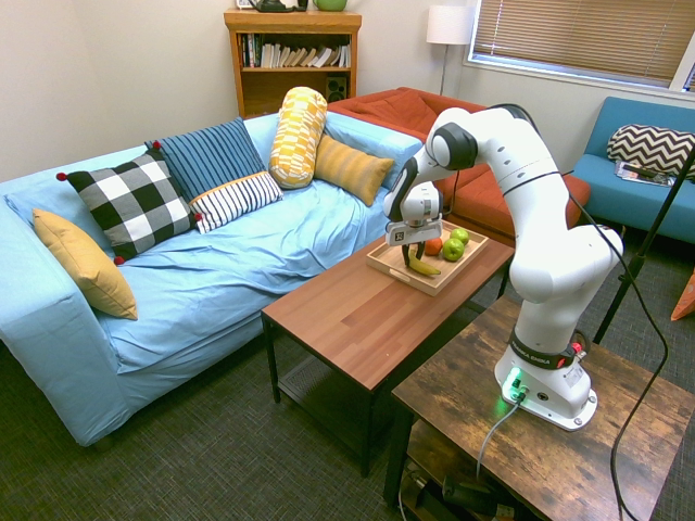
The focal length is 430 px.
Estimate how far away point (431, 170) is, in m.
1.106
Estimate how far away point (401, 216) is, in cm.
126.2
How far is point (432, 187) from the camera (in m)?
1.295
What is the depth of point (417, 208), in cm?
126.5
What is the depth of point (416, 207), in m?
1.263
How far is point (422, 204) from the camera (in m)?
1.266
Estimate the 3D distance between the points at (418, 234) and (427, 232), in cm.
3.2
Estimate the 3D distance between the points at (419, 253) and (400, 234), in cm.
12.0
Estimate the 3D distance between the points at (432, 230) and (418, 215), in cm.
20.2
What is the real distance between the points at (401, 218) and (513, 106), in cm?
45.0
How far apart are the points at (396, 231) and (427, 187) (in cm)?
19.4
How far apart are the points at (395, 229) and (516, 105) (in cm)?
57.8
